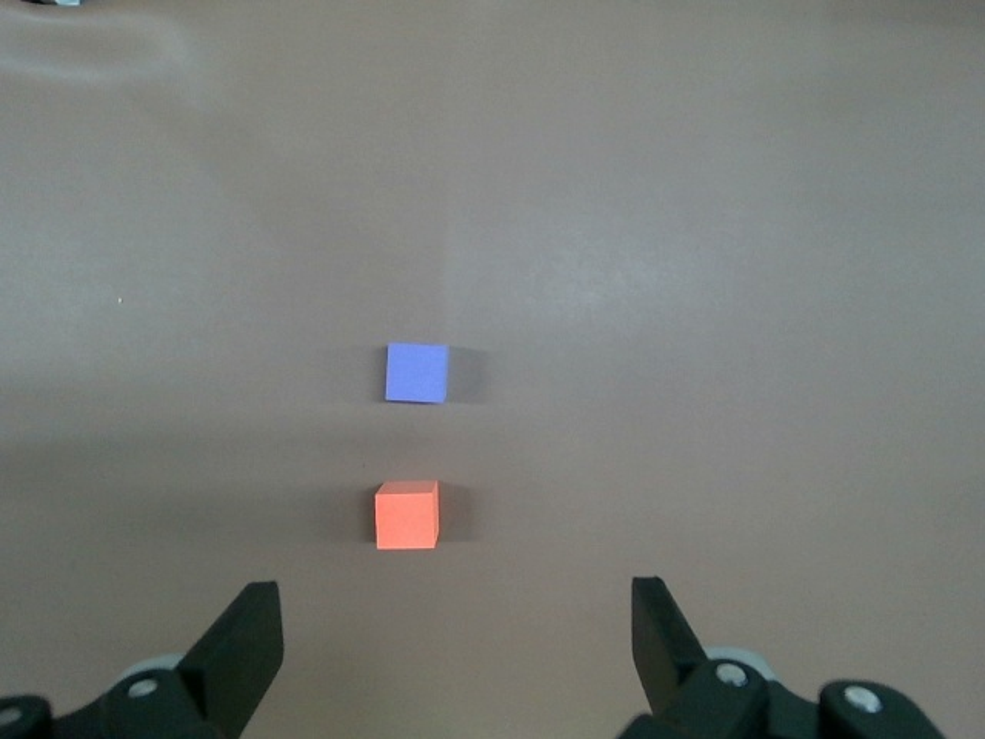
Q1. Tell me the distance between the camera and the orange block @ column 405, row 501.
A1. 0.640 m

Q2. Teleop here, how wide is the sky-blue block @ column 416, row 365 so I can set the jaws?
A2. 0.063 m

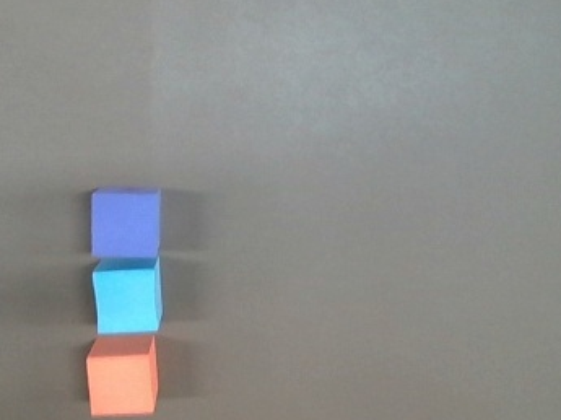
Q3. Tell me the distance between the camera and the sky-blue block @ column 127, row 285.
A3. 0.602 m

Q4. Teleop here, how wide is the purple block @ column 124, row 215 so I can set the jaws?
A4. 0.065 m

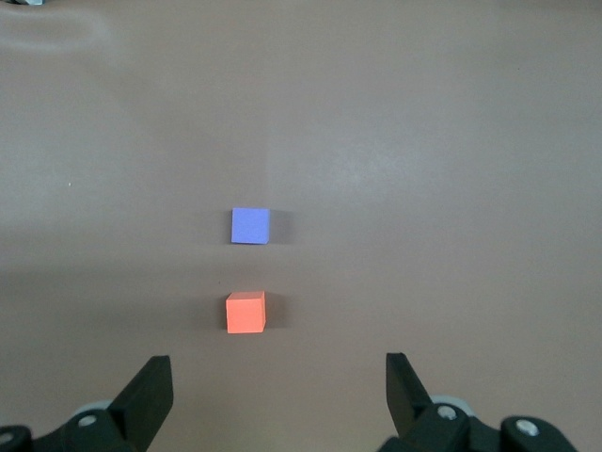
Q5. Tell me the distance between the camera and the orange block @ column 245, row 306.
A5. 0.644 m

